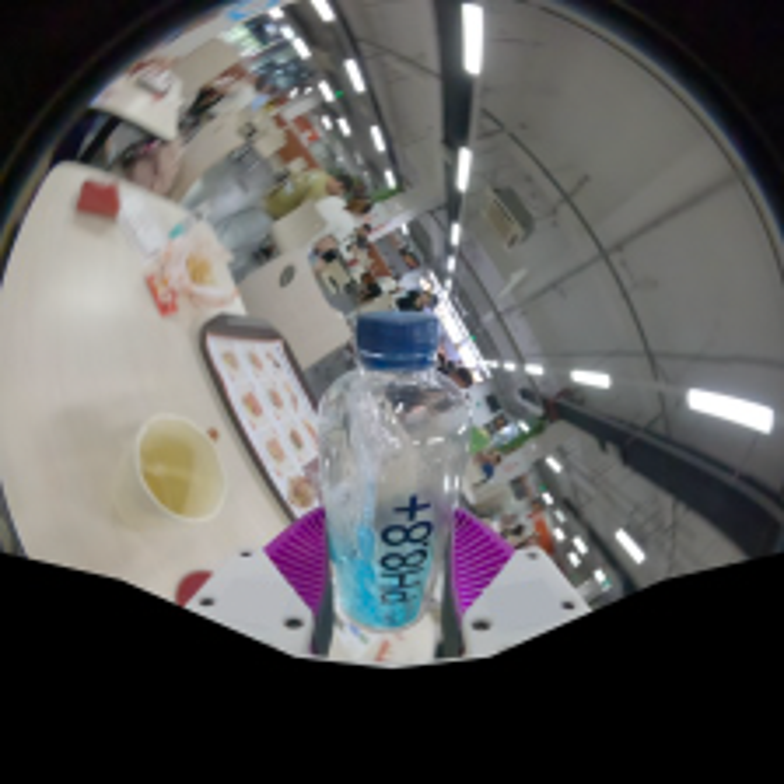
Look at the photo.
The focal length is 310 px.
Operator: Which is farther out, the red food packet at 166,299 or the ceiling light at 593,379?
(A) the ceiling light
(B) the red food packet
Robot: A
